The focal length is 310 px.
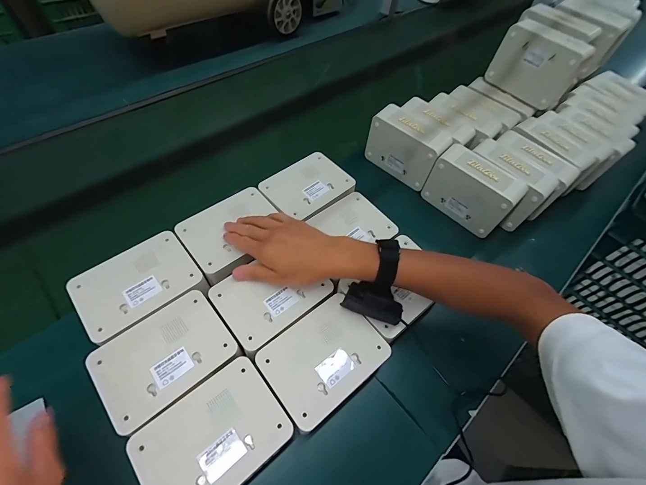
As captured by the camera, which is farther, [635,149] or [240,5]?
[240,5]

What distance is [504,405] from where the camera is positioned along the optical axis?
857 mm

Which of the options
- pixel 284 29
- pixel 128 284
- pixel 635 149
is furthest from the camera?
pixel 284 29

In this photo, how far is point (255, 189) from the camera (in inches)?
19.40

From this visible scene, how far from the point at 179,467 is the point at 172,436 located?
2.8 cm

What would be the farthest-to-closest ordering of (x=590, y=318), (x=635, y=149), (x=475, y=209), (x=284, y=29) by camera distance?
(x=284, y=29)
(x=635, y=149)
(x=475, y=209)
(x=590, y=318)

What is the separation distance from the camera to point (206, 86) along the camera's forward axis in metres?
0.770

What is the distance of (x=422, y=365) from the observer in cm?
42.5

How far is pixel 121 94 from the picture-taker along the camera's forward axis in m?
0.654

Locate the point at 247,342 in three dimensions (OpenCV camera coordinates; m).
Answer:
(-0.090, 0.120, 0.369)

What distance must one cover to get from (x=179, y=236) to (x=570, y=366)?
1.539ft

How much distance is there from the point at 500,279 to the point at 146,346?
1.335 feet

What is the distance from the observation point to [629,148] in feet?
1.851

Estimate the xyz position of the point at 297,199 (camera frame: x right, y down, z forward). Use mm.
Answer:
(-41, -68, 493)

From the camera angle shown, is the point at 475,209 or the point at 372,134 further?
the point at 372,134

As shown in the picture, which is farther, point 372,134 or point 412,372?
point 372,134

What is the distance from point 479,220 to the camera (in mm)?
520

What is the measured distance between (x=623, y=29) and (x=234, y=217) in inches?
31.85

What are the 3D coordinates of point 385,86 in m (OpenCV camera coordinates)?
(0.190, -0.472, 0.932)

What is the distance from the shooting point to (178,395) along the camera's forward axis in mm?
333

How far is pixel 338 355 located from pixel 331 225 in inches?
7.55

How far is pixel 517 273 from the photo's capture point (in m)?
0.355

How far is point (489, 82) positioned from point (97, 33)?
85.2 cm
